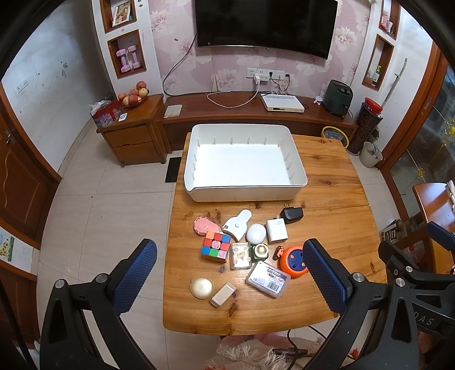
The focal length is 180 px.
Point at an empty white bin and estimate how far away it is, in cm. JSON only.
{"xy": [244, 193], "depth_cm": 42.8}
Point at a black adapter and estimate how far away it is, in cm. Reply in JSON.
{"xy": [292, 213], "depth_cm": 42.6}
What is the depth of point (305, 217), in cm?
44.4
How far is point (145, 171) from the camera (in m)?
1.344
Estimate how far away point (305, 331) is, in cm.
70.3
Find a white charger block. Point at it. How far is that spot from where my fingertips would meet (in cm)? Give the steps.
Where the fingertips would meet: pixel (227, 235), depth ≈ 13.1 cm
White charger block: pixel (276, 230), depth ≈ 39.8 cm
Ahead = object depth − fingertip depth = 39.8 − 13.1 = 26.7 cm
Right of the fingertips ≈ 11.6 cm
Down from the fingertips ≈ 6.2 cm
Total distance = √(ahead² + right² + down²) = √(26.7² + 11.6² + 6.2²) = 29.8 cm
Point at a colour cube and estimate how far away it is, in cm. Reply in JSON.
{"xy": [215, 245], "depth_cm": 35.4}
